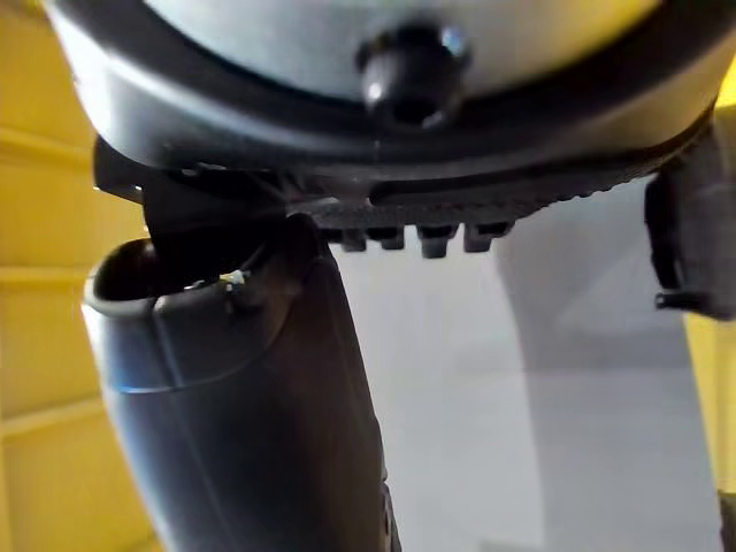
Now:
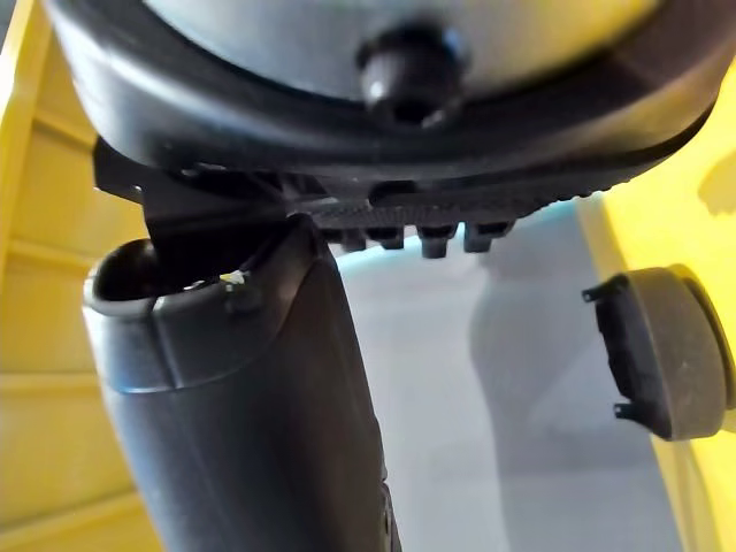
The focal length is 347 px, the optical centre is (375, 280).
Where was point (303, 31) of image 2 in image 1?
moved
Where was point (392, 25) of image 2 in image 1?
moved
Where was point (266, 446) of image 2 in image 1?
on the gripper
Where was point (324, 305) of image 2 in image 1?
on the gripper
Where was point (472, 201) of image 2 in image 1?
on the gripper
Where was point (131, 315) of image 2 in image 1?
on the gripper
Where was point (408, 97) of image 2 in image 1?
on the gripper
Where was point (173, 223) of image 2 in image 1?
on the gripper
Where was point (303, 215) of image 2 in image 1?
on the gripper
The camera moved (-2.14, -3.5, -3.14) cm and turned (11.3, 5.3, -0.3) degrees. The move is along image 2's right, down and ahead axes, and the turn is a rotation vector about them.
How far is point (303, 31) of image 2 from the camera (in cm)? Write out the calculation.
In image 1: it moved, so can't triangulate
Estimated depth ≈ 4.5 cm
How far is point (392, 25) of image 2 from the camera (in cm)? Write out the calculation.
In image 1: it moved, so can't triangulate
Estimated depth ≈ 4.6 cm
